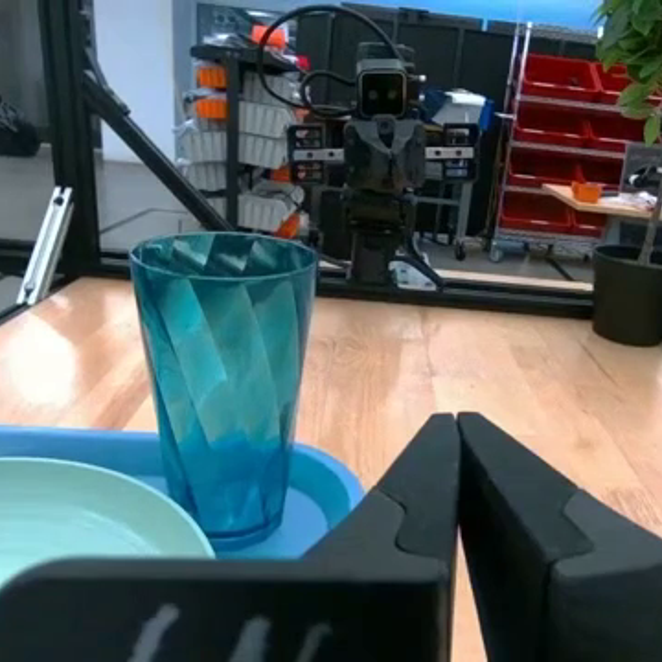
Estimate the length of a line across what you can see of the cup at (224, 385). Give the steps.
Real size: about 17.0 cm
Edges: (224, 232), (224, 548)
Size in pixels = 548 - 232 = 316 px
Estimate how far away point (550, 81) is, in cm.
454.2
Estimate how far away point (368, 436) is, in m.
0.451
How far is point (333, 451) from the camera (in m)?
0.427
